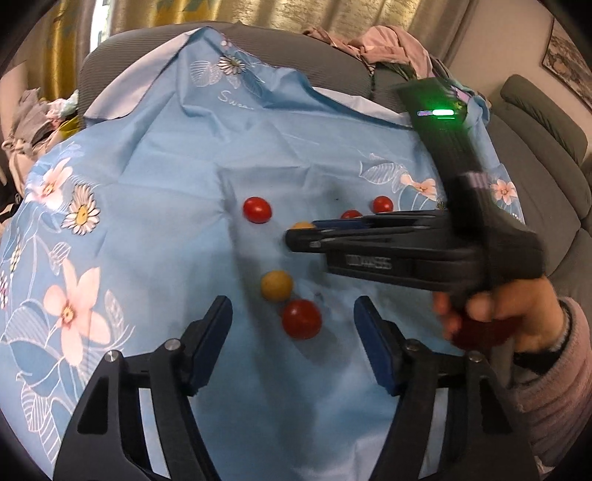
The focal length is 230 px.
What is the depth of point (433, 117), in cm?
7.9
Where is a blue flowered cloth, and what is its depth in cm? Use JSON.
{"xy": [155, 155], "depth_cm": 21.7}
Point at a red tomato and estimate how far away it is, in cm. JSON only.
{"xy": [302, 319], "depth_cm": 15.6}
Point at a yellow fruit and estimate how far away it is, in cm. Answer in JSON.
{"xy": [276, 285], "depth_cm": 17.2}
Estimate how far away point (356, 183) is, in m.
0.30
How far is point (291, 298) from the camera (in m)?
0.19
